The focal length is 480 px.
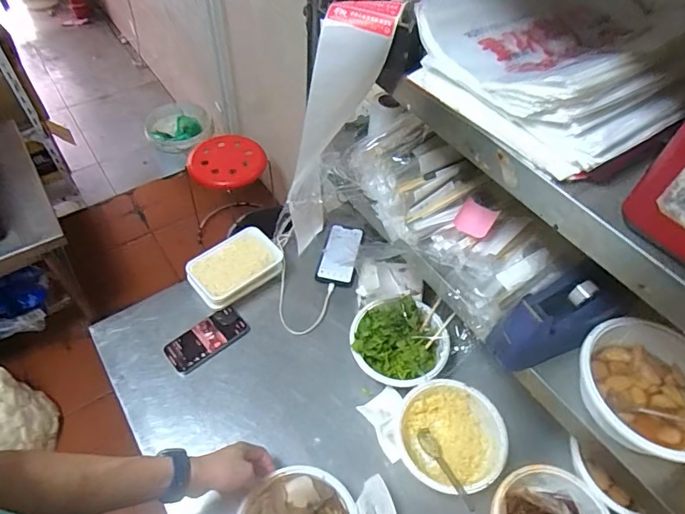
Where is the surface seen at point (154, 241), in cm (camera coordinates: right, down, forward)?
(-88.6, -7.2, 224.8)

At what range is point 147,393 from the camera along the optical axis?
82.9 cm

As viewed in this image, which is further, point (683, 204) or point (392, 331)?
point (392, 331)

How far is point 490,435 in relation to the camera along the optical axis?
78.8 centimetres

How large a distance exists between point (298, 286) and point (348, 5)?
1.845ft

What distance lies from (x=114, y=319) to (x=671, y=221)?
0.90 m

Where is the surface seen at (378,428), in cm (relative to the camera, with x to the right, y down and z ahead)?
(6.0, 28.6, 79.5)

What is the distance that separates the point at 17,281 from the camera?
157.5 cm

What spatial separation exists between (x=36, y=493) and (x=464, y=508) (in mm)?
580

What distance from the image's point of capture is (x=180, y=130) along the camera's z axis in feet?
8.64

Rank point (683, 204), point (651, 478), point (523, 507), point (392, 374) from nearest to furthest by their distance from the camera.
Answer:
point (683, 204)
point (651, 478)
point (523, 507)
point (392, 374)

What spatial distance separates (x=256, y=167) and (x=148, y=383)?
1122 mm

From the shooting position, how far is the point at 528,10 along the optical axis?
597mm

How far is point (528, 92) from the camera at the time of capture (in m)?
0.45

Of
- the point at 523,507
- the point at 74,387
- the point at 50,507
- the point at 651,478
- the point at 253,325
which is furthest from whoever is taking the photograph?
the point at 74,387

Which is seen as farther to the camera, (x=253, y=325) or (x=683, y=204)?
(x=253, y=325)

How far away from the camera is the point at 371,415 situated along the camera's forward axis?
0.81 metres

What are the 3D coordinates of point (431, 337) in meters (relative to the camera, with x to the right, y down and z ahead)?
(0.161, 0.146, 0.860)

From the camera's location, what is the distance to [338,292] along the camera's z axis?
3.196 feet

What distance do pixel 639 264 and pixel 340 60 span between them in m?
0.39

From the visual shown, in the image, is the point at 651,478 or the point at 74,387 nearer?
the point at 651,478

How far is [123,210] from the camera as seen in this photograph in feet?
7.43

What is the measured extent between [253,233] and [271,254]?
7.0 centimetres
